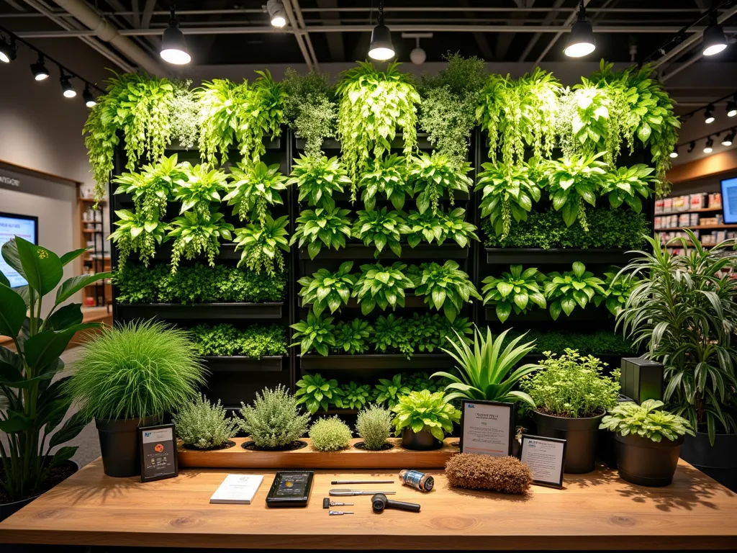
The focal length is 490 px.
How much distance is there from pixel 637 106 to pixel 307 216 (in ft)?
7.69

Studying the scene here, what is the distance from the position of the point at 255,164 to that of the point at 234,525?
7.36 ft

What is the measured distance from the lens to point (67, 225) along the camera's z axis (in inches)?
310

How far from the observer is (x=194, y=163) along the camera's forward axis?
11.8 feet

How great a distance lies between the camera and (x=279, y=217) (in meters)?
3.37

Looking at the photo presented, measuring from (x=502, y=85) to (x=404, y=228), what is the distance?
1.16 meters

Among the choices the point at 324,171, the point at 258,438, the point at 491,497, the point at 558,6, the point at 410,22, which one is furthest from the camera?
the point at 410,22

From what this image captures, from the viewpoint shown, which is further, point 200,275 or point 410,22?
point 410,22

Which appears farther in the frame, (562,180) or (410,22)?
(410,22)

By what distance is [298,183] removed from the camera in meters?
3.27

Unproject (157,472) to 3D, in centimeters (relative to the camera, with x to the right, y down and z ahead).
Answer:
(-100, 93, 232)

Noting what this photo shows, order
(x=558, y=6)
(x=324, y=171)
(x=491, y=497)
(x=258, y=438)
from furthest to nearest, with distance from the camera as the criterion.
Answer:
(x=558, y=6)
(x=324, y=171)
(x=258, y=438)
(x=491, y=497)

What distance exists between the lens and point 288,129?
3445 mm

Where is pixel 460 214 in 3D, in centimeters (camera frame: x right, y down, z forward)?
(64, -43, 335)

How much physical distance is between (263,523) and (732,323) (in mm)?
2720

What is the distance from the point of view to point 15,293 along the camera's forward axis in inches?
92.2

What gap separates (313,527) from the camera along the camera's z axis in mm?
1885

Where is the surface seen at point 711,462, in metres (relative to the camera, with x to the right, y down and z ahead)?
(1.99, 1.08, 2.82)

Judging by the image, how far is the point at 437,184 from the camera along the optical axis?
10.5 feet

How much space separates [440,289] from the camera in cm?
328

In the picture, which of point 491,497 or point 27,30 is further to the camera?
point 27,30

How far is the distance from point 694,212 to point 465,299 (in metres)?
8.68

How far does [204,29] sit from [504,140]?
4.06 metres
